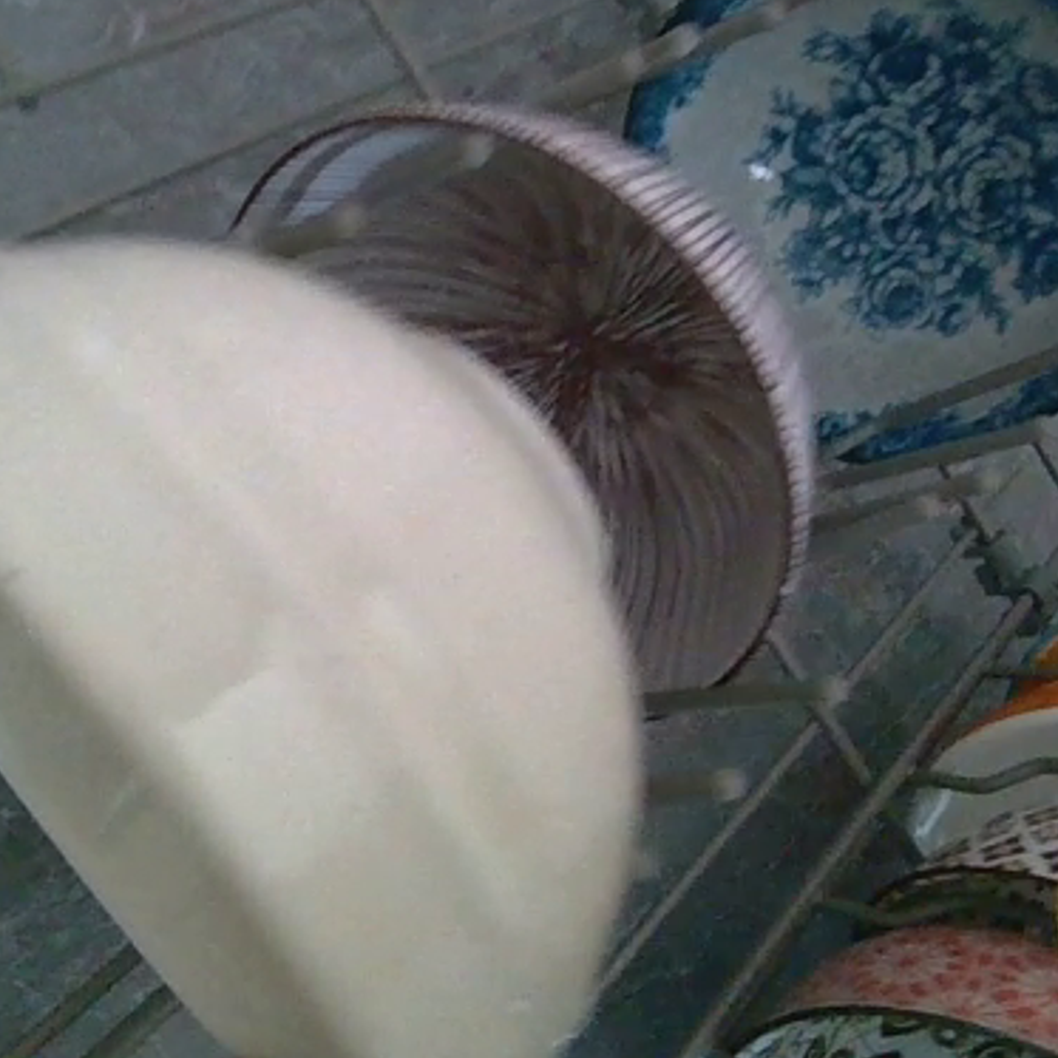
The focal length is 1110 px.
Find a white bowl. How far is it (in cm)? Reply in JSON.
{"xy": [248, 574], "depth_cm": 8.1}
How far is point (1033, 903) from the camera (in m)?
0.208
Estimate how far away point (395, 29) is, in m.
0.309
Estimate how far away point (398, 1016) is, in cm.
8.1
